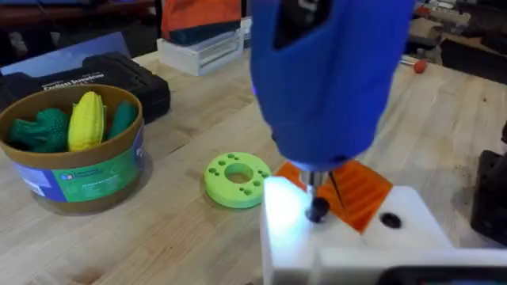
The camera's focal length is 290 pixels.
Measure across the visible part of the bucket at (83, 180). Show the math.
True size ≈ 15.1 cm
Edge pixels: (71, 86), (71, 213)
Size in the image = 213 − 86 = 127 px
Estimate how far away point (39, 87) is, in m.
0.411
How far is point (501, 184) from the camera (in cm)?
37.3
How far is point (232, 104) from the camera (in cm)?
54.4
